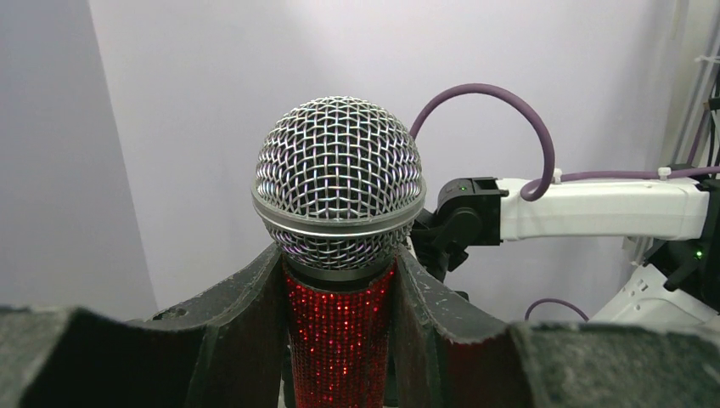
The scene depth at pixel x=440, y=49 is 61 centimeters.
Out of pixel x=380, y=304 and pixel x=481, y=168, closest to the camera is pixel x=380, y=304.
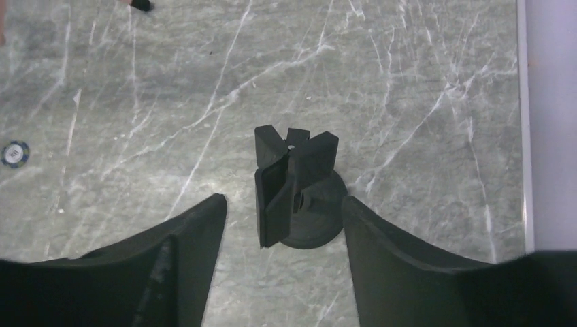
The scene depth at pixel x=46, y=47 is 44 centimeters.
Out of pixel x=235, y=299 and pixel x=435, y=291, closest to the camera is pixel x=435, y=291.
